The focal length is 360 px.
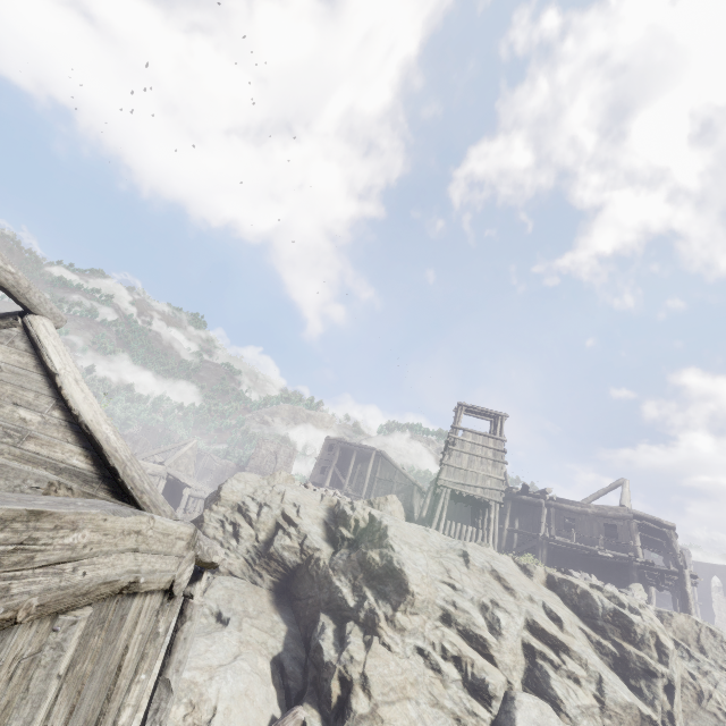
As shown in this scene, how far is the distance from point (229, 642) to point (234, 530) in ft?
14.2

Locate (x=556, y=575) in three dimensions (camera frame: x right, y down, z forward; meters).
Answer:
(7.77, 8.54, 14.58)

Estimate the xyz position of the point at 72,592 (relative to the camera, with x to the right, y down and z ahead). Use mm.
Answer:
(-2464, 1945, 3074)

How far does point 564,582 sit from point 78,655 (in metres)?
16.0

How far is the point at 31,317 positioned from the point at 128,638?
5894 millimetres

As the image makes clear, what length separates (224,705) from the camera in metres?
8.33

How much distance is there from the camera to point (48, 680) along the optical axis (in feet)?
10.0

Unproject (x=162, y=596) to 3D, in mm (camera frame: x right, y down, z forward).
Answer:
(-2810, 3271, 5094)

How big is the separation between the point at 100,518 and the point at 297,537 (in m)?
11.7

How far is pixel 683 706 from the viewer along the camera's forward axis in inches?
474

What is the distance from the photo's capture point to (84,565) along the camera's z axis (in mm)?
3229

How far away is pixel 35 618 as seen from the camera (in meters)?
2.80

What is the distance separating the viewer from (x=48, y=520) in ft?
8.93

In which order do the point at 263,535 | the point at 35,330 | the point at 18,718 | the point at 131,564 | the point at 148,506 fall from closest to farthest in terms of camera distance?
1. the point at 18,718
2. the point at 131,564
3. the point at 148,506
4. the point at 35,330
5. the point at 263,535

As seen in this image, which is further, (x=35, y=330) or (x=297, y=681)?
(x=297, y=681)

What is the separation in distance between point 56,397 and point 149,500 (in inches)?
105

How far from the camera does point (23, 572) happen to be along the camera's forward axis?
8.57 feet

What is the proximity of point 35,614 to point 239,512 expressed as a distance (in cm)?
1325

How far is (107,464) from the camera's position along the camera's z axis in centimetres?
564

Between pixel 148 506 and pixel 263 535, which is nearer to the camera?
pixel 148 506

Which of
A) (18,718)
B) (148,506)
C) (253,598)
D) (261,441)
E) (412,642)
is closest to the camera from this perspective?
(18,718)

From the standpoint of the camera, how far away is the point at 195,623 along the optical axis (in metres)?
6.82

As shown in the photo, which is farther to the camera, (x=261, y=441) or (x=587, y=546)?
(x=261, y=441)
